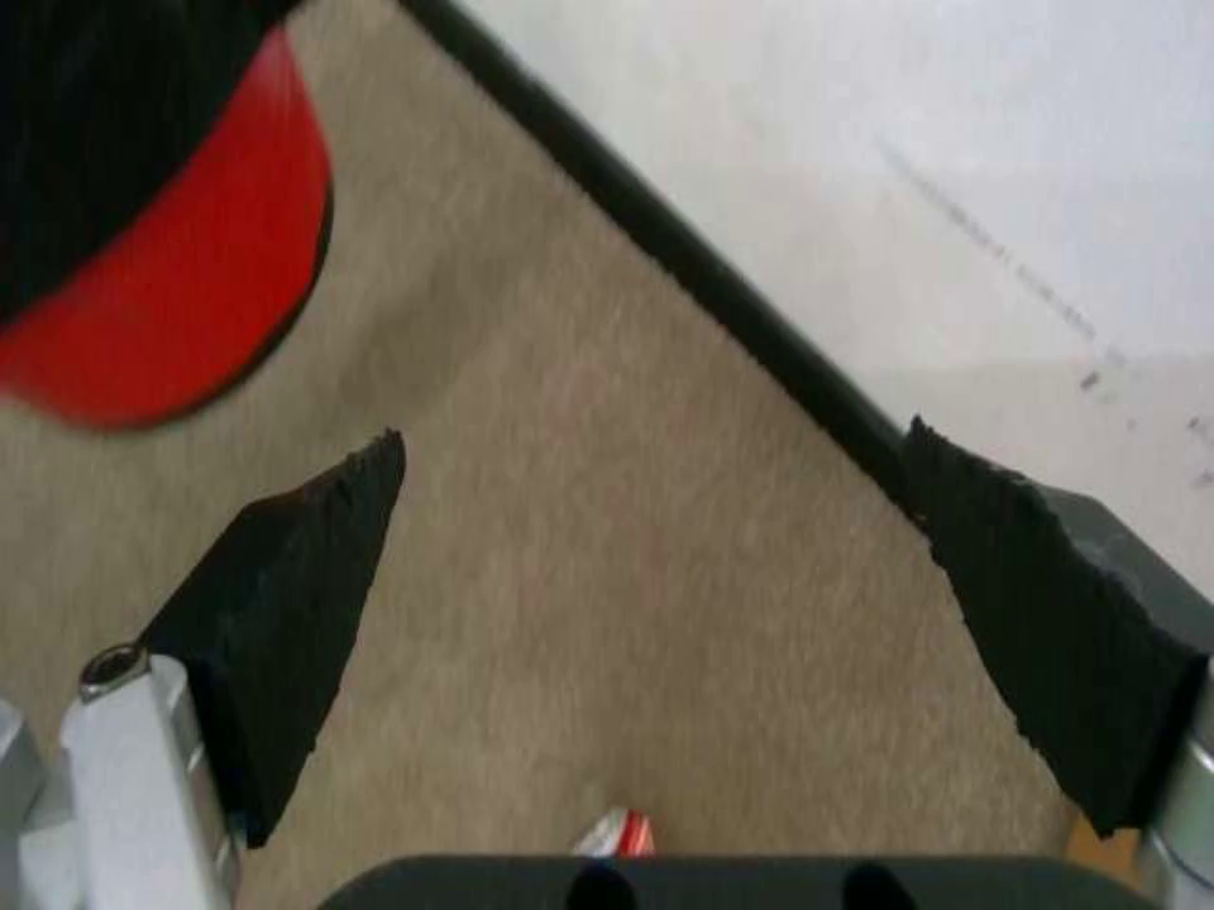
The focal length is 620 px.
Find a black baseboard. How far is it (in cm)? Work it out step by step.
Position in the image: (710, 272)
Endpoints: (653, 257), (687, 223)
Span in pixels = √((687 - 653)² + (257 - 223)²) = 48 px
Physical span ≈ 4.4 cm
Depth = focal length × physical span / span in pixels = 620 × 4.4 / 48 = 56.8 cm
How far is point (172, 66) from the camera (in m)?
0.15
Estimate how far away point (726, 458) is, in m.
0.54
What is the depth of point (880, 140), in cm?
36.2
